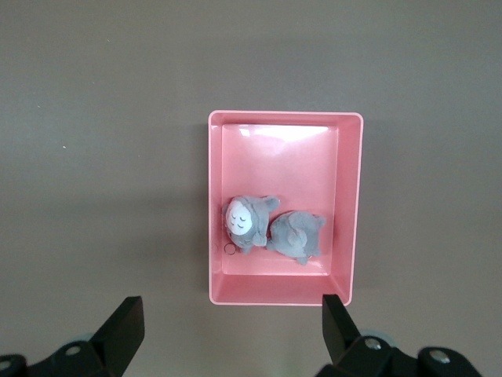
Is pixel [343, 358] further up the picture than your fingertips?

no

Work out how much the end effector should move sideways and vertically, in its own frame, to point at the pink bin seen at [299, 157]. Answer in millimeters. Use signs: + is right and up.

[103, 72]

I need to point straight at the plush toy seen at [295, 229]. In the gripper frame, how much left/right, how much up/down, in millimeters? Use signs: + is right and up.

[87, -49]

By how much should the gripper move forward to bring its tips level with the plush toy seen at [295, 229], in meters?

0.351

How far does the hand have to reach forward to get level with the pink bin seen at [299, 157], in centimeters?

42.3

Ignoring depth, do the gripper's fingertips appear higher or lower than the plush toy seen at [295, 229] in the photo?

lower

